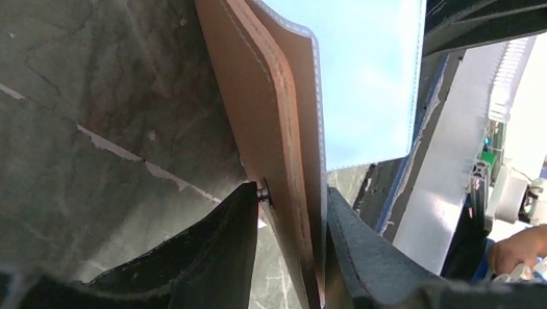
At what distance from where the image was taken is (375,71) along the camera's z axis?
14.9 cm

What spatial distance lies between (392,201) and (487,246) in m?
0.808

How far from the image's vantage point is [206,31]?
140 millimetres

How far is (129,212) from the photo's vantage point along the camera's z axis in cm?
14.4

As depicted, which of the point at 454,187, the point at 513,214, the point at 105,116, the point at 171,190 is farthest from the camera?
the point at 513,214

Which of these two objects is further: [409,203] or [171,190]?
[409,203]

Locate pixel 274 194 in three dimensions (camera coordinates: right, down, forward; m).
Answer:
(0.001, 0.012, 0.134)

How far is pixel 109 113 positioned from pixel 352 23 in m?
0.077

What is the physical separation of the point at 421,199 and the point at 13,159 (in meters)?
0.429

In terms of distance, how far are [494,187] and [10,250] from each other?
1067 millimetres

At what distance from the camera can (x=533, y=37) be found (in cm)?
70.9

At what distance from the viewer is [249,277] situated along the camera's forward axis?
0.130 metres

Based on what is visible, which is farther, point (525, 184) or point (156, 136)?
point (525, 184)

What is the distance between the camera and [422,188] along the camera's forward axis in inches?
18.41

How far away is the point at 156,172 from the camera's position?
0.488ft

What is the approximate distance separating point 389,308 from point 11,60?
9.8 centimetres

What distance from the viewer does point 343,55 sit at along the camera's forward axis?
14.4 centimetres

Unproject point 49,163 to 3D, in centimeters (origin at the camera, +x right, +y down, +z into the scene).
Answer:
(-5.6, 0.2, 11.7)

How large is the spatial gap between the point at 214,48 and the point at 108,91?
35 mm

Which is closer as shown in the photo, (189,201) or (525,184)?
(189,201)

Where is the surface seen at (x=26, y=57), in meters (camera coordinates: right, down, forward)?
(-0.056, -0.022, 0.105)

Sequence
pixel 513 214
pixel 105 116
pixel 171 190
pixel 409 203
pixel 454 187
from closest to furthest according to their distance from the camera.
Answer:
pixel 105 116 → pixel 171 190 → pixel 409 203 → pixel 454 187 → pixel 513 214

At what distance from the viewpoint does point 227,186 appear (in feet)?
0.602
